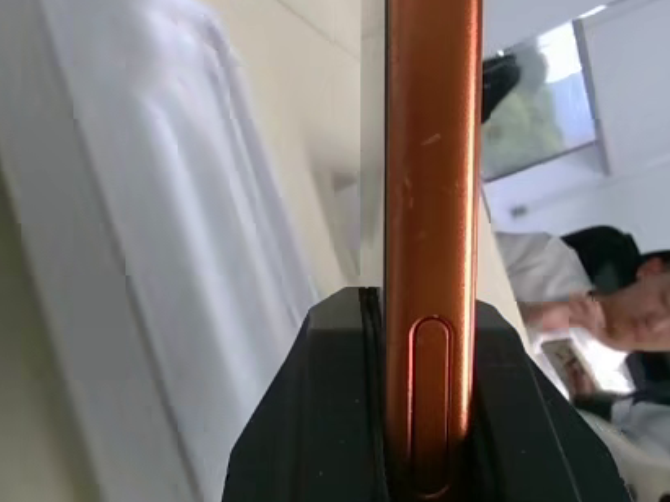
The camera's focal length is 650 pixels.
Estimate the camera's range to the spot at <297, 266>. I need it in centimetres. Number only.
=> 25.3
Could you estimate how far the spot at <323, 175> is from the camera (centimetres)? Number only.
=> 32.8
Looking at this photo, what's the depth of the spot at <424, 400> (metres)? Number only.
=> 0.064
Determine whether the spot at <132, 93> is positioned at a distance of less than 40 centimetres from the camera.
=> yes
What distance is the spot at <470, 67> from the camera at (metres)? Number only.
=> 0.066
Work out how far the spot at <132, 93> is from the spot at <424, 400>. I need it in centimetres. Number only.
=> 16.5
